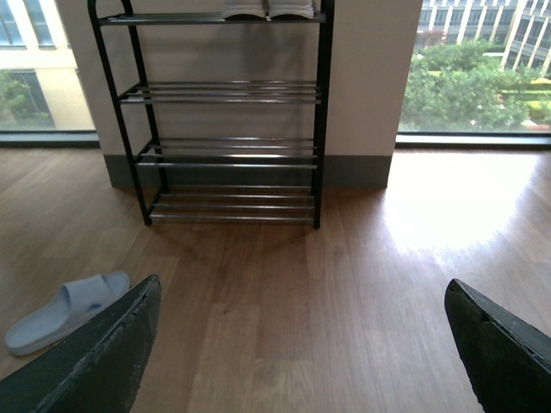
Input: Estimate how far from the lens pixel (57, 155) is. In mm, please. No need to be exact.
Output: 1434 millimeters
Input: Give me the direct distance from pixel (339, 275) to pixel (432, 217). In mm, please. No need to be exact.
Output: 409 millimeters
Input: Determine the additional camera distance of pixel (339, 275) over pixel (463, 344). In mm, please. No need to be exact.
Output: 729 millimeters
Input: How far away from the viewer does pixel (126, 51) sit in mm? No need to be exact.
Output: 982 millimeters
